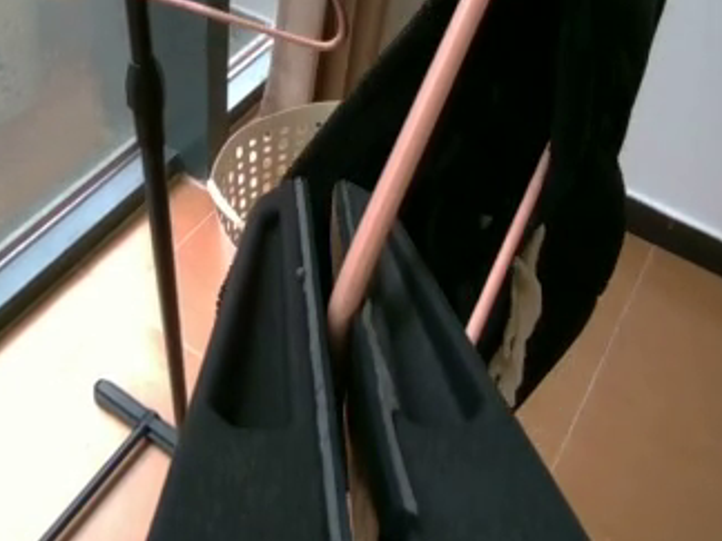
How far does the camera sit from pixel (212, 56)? About 131.4 centimetres from the camera.
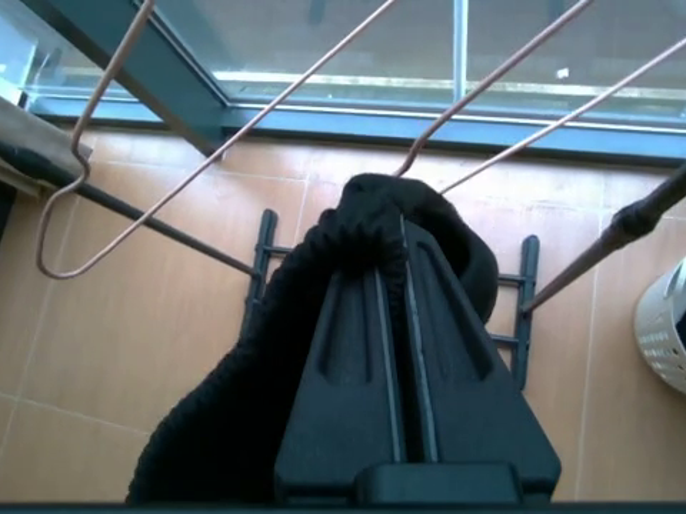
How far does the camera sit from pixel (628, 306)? About 112.5 centimetres from the camera.
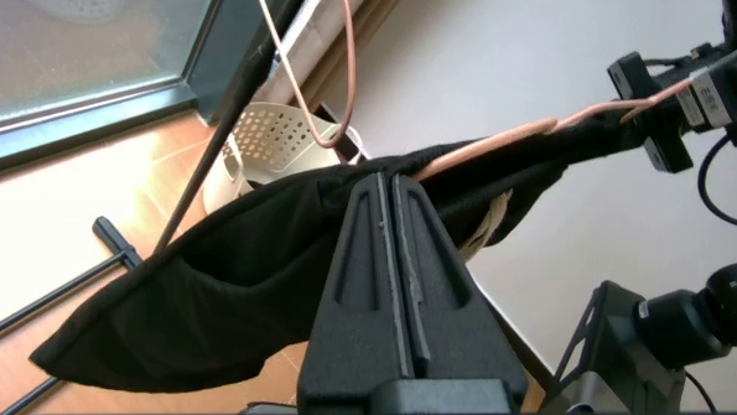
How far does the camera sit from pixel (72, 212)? About 103.3 centimetres from the camera.
